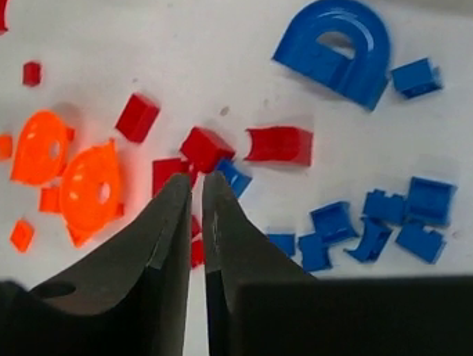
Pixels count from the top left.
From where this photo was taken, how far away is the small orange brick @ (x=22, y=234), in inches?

Close to 14.0 inches.

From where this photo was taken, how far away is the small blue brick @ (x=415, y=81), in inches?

Close to 8.4 inches.

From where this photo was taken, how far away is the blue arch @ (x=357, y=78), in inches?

Close to 9.1 inches.

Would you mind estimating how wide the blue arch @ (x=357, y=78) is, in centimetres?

4.8 centimetres or so.

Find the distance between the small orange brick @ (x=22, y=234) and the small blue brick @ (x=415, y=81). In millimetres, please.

Estimated: 266 millimetres.

